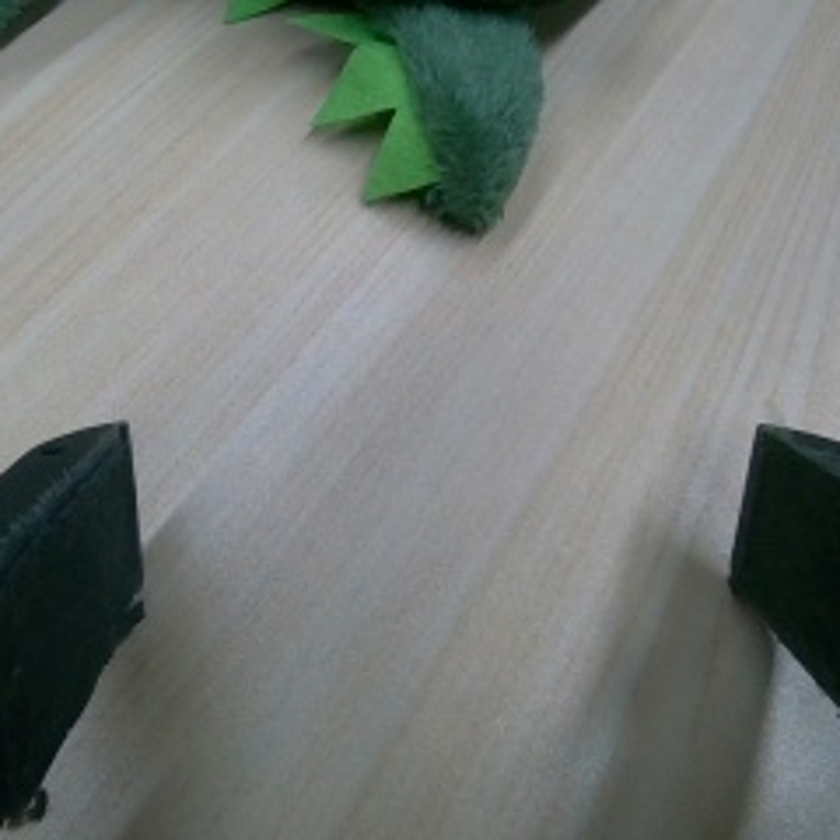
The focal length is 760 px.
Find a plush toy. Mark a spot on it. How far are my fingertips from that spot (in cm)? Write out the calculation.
Where the fingertips would meet: pixel (436, 470), depth ≈ 11.4 cm
Plush toy: pixel (439, 78), depth ≈ 12.6 cm
Forward = object depth − fingertip depth = 12.6 − 11.4 = 1.2 cm
Right of the fingertips ≈ 0.2 cm
Down from the fingertips ≈ -6.4 cm
Total distance = √(forward² + right² + down²) = √(1.2² + 0.2² + (-6.4)²) = 6.5 cm
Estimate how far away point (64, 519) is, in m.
0.072
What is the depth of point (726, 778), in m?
0.093
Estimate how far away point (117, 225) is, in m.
0.133
